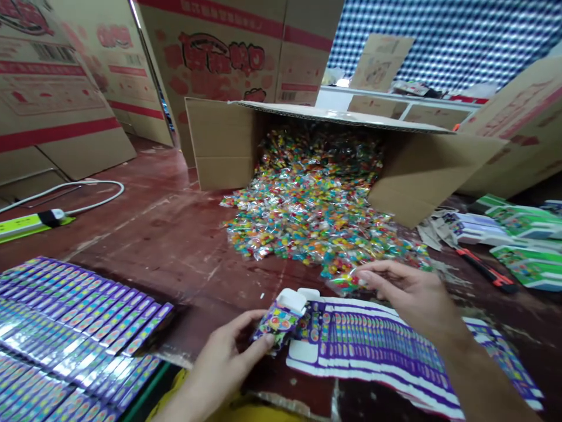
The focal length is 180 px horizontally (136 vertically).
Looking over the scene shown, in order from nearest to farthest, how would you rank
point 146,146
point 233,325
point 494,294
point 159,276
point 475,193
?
point 233,325 < point 159,276 < point 494,294 < point 475,193 < point 146,146

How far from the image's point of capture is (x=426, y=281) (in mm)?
219

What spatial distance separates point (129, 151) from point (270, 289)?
914 millimetres

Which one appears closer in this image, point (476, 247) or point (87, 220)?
point (87, 220)

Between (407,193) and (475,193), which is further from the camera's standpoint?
(475,193)

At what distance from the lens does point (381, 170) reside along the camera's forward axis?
0.566m

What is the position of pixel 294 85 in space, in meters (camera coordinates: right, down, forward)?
(0.061, -0.735, 0.809)

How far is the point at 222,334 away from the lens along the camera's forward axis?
0.765ft

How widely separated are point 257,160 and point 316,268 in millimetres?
469

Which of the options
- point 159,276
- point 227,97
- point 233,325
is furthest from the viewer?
point 227,97

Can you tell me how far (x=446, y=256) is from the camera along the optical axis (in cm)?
53.3

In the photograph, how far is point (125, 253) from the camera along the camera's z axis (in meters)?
0.413

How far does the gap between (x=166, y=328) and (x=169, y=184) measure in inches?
22.80

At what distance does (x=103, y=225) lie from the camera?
47.5 centimetres

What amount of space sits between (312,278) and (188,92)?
2.621 feet

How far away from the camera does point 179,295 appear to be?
0.356 m

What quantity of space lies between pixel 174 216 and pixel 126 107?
90.2 centimetres

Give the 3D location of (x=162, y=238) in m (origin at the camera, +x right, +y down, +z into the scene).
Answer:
(-0.302, 0.093, 0.462)

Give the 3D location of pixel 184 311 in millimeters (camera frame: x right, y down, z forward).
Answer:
(-175, 242, 333)

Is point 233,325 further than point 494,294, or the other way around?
point 494,294

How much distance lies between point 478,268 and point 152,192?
1.015 m

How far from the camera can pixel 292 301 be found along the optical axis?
29.5 cm

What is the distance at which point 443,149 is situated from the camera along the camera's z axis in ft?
1.353
